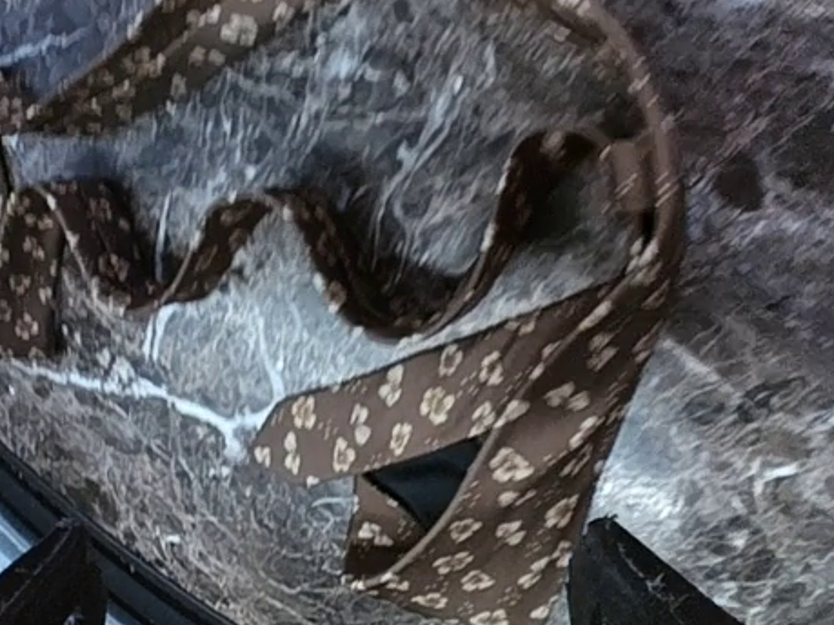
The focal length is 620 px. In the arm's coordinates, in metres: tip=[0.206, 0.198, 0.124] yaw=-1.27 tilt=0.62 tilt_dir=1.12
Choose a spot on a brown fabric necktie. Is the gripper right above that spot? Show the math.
Brown fabric necktie: at (466, 413)
Spot straight below the gripper: (486, 409)
Gap right in the image ≈ -0.007 m
Gap up in the image ≈ -0.003 m
Image right, in the arm's axes = (cos(yaw), sin(yaw)) = (cos(-1.27), sin(-1.27)) = (0.296, -0.955)
Image up, in the arm's axes = (-sin(yaw), cos(yaw)) = (0.955, 0.296)
Move = gap right × image right + gap up × image up = -0.007 × (0.296, -0.955) + (-0.003) × (0.955, 0.296) = (-0.005, 0.006) m
Target = tip + move = (0.206, 0.198) + (-0.005, 0.006) = (0.201, 0.204) m
Distance to move = √((-0.005)² + 0.006²) = 0.008 m
Lined up (within 0.02 m)? 0.008 < 0.02, so yes
